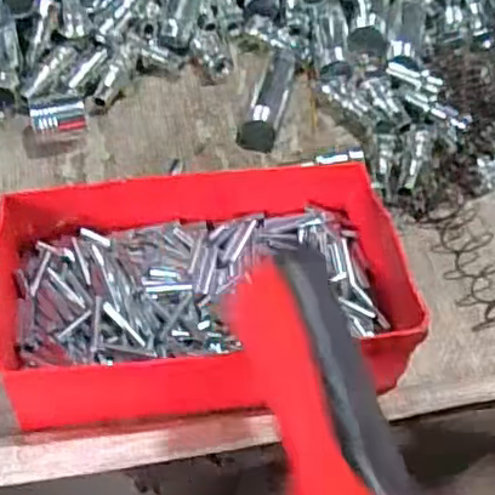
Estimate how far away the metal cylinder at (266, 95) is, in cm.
45.9
